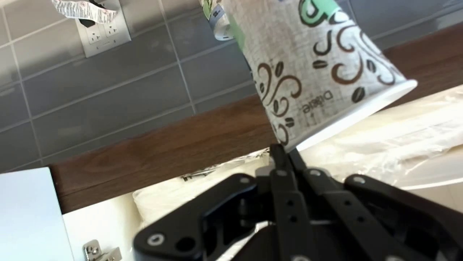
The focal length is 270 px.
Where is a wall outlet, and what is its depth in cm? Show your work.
Pixel: (109, 34)
Edge pixels: (79, 34), (125, 19)
Span in the image = sqrt((125 - 79)**2 + (34 - 19)**2) = 48 px
Physical span ~ 12.2 cm
Depth = focal length * physical span / span in the image = 270 * 12.2 / 48 = 68.6 cm
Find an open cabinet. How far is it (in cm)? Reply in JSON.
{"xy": [103, 224], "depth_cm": 35.2}
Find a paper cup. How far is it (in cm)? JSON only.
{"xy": [318, 65], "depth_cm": 12.7}
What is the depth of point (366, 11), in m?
0.572
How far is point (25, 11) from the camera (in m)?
0.688
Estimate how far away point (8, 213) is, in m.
0.239
